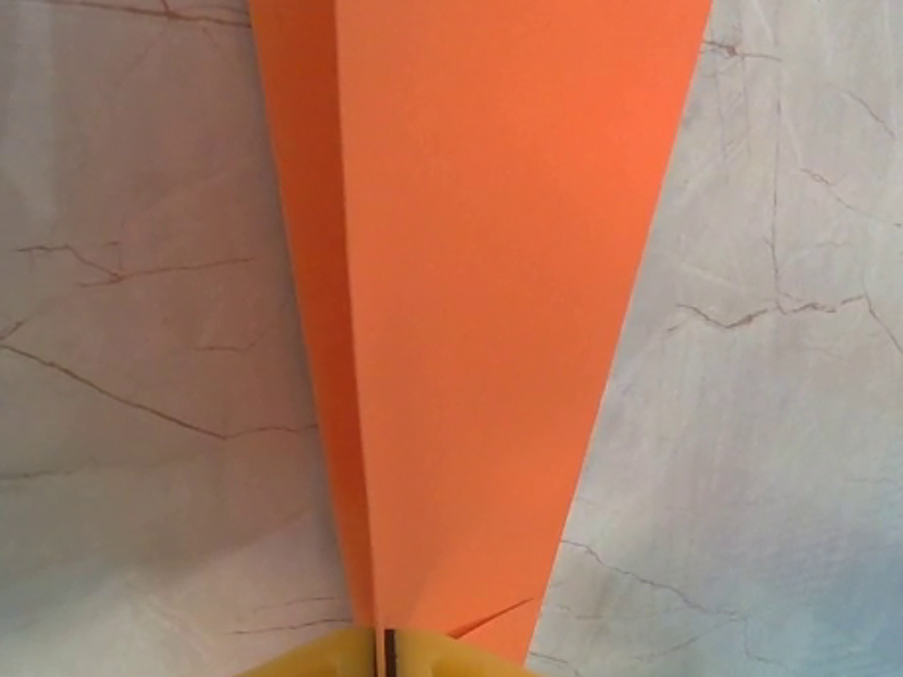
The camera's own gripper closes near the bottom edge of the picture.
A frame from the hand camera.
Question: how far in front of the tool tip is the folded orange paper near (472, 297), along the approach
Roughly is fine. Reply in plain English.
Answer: The folded orange paper near (472, 297) is 41 mm ahead.

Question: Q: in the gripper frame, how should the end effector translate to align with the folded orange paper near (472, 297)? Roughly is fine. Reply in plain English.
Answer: Just 13 mm right and 32 mm up.

